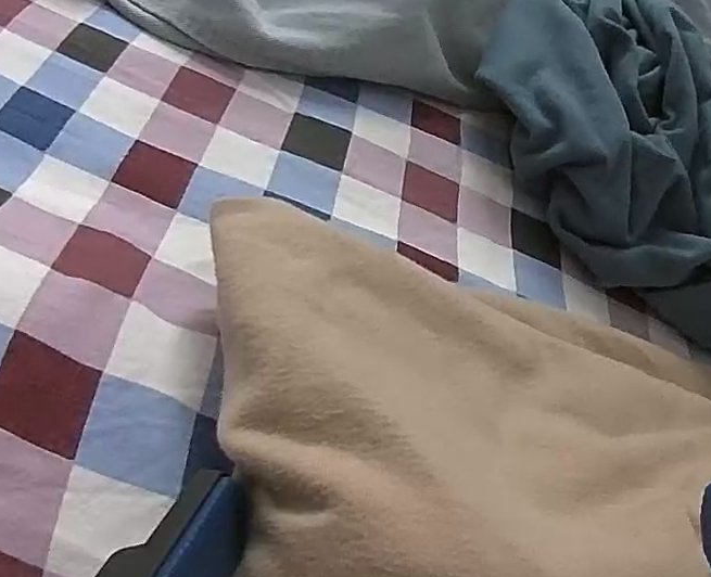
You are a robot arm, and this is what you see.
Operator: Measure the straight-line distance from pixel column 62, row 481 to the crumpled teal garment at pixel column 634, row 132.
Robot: 0.268 m
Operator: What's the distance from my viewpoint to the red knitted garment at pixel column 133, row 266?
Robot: no red knitted garment visible
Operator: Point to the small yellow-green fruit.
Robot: not in this picture
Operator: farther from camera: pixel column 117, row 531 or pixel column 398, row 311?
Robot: pixel column 398, row 311
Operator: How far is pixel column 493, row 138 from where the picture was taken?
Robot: 0.306 m
